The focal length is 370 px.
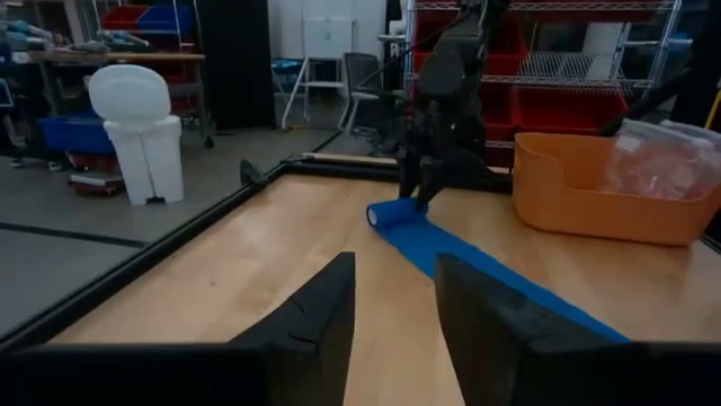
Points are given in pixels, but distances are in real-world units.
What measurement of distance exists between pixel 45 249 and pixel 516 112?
258.5cm

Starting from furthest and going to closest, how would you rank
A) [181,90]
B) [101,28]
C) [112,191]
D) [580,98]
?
[101,28]
[181,90]
[112,191]
[580,98]

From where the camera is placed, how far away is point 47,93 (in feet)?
9.337

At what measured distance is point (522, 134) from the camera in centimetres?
64.2

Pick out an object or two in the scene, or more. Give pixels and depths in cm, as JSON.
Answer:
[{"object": "roll", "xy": [388, 212], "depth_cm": 55.3}]

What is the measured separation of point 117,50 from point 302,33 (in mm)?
2170

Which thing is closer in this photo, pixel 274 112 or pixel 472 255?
pixel 472 255

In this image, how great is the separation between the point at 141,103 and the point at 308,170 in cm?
194.1

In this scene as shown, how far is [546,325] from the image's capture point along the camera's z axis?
6.3 centimetres

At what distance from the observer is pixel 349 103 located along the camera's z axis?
10.348 feet

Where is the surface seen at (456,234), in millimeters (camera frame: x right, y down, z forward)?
(139, 41, 539)

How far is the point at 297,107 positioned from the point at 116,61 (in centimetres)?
247.5

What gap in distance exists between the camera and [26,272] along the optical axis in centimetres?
171.7

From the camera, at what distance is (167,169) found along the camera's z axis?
248.8 centimetres

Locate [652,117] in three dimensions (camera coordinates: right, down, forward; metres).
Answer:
(0.498, -0.152, 0.619)

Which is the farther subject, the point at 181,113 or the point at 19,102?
the point at 181,113

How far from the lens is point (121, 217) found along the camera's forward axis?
2.299 m

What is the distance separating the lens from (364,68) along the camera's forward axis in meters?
3.282
